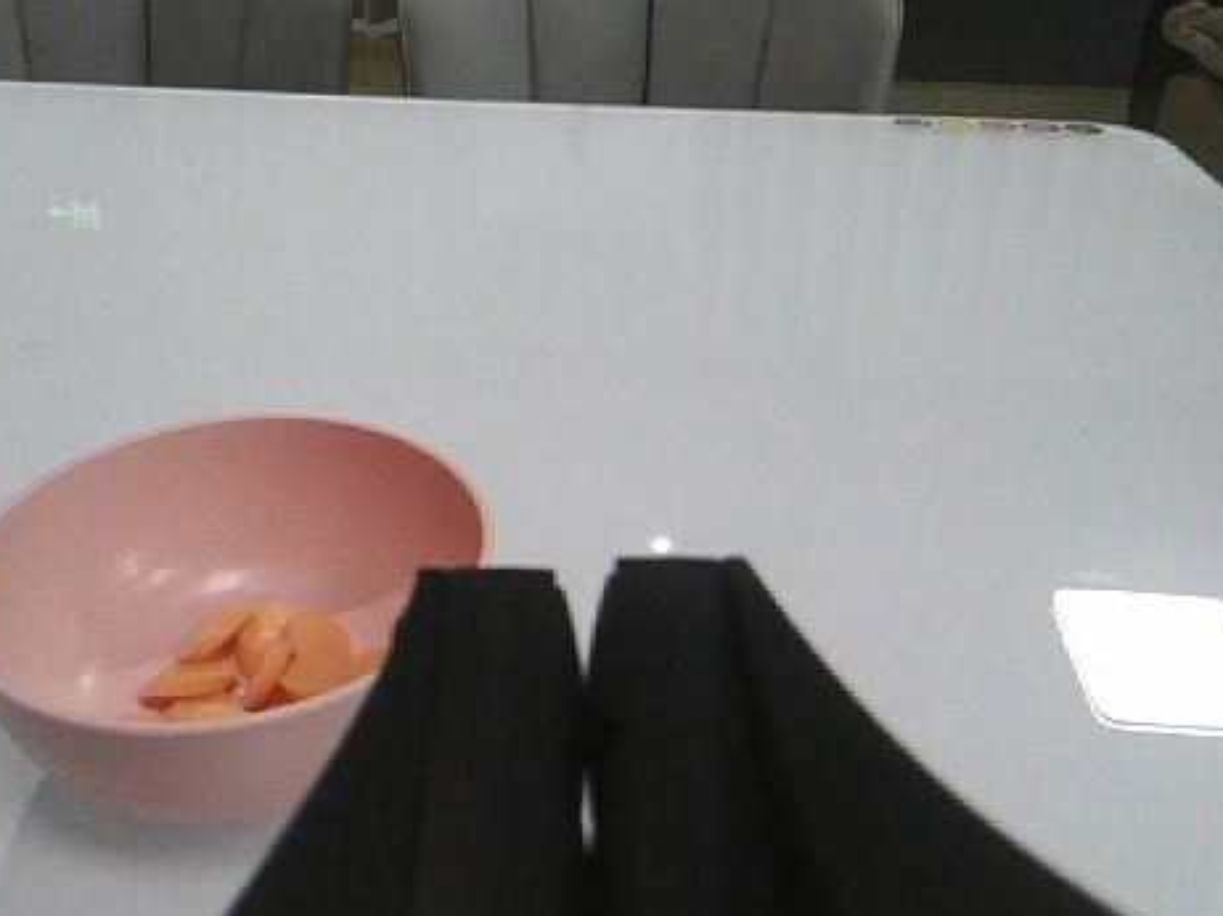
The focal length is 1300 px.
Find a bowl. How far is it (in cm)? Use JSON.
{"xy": [112, 559], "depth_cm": 38.5}
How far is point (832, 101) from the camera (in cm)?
120.5
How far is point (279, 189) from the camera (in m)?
0.752
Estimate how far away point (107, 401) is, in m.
0.524
